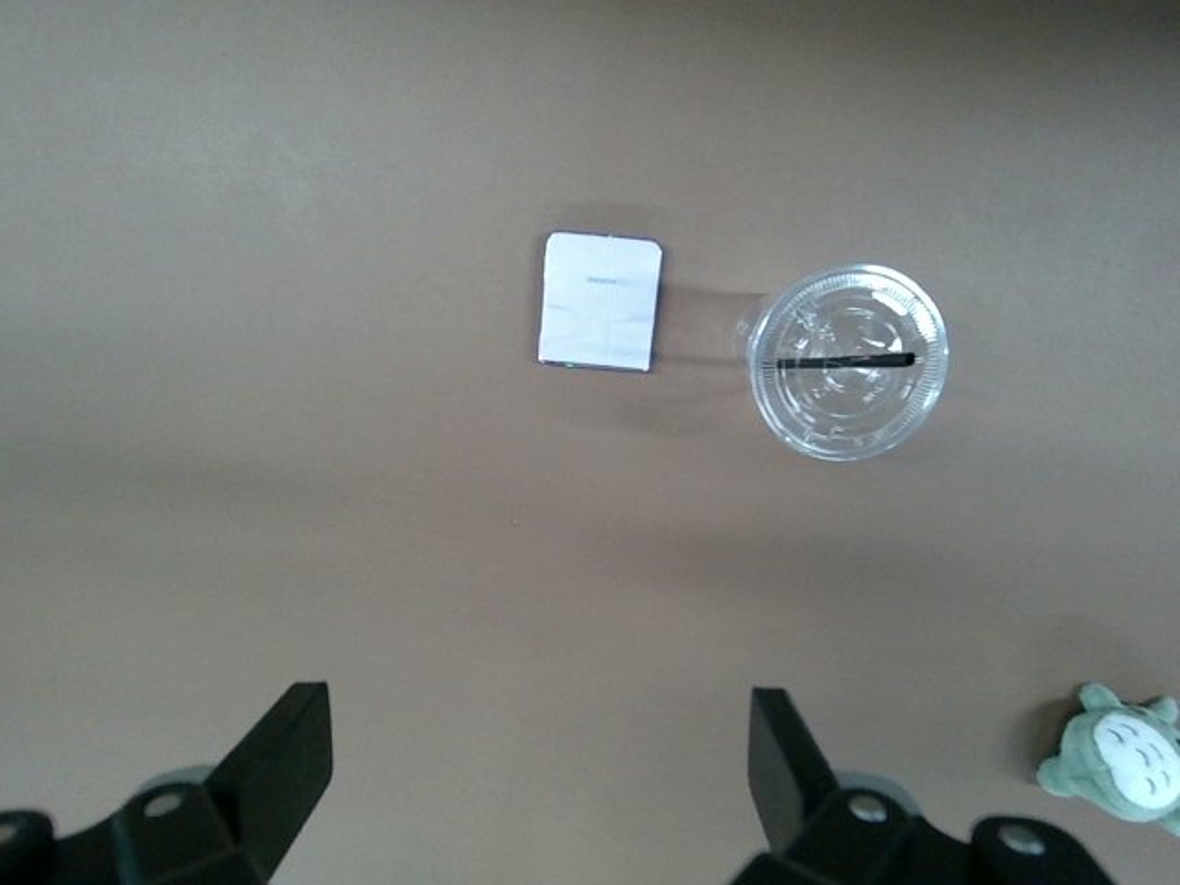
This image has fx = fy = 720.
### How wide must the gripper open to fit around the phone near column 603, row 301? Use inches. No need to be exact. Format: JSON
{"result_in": 3}

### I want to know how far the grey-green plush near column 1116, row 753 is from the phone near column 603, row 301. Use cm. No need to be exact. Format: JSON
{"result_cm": 48}

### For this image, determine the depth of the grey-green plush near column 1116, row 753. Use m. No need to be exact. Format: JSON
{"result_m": 0.50}

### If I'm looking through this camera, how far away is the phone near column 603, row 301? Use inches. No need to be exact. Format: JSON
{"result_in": 18}

